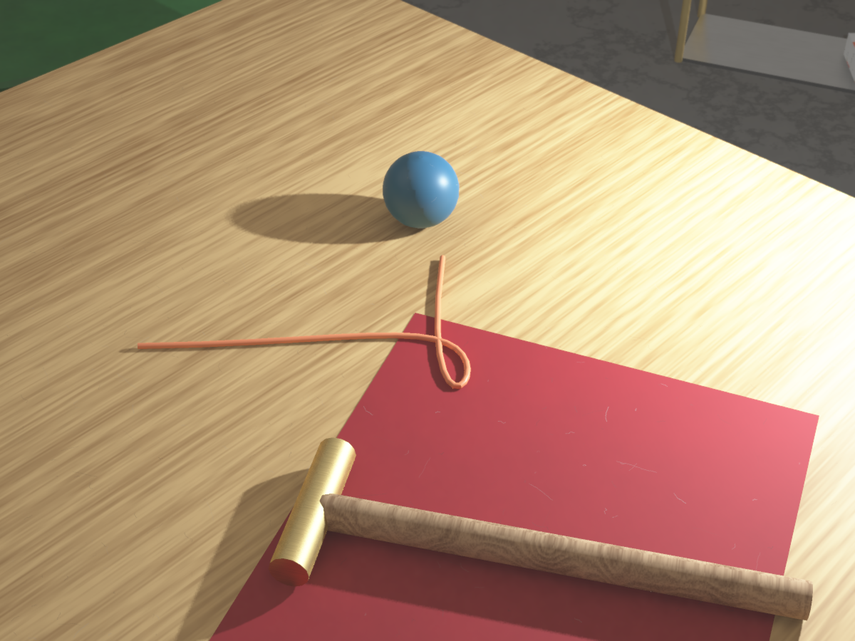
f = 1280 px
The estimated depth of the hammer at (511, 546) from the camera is 81.8 centimeters.
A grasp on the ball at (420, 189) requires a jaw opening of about 6.4 centimeters.
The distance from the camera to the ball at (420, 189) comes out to 107.7 centimeters.
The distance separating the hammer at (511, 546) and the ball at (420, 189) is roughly 36.8 centimeters.
